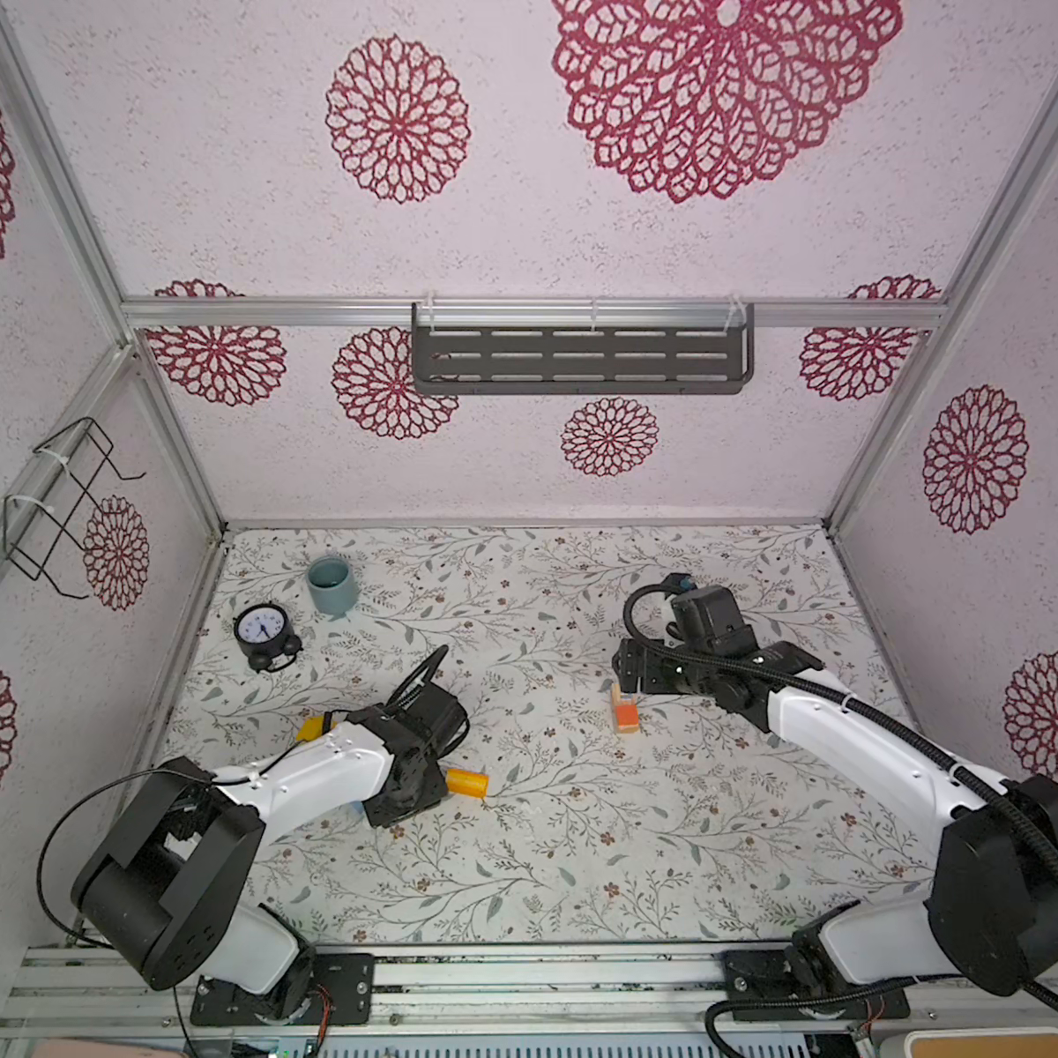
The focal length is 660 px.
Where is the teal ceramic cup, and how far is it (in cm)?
(333, 580), 110.5 cm
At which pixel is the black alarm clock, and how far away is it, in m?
(264, 631), 1.049 m
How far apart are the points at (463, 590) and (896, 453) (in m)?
0.775
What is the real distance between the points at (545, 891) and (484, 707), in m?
0.274
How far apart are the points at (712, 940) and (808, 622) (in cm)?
54.3
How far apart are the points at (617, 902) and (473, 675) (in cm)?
38.2
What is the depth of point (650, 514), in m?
1.282
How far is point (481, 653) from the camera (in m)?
1.054
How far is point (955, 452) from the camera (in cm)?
97.4
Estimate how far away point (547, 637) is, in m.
1.083
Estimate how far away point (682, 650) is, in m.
0.765
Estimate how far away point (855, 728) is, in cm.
53.3
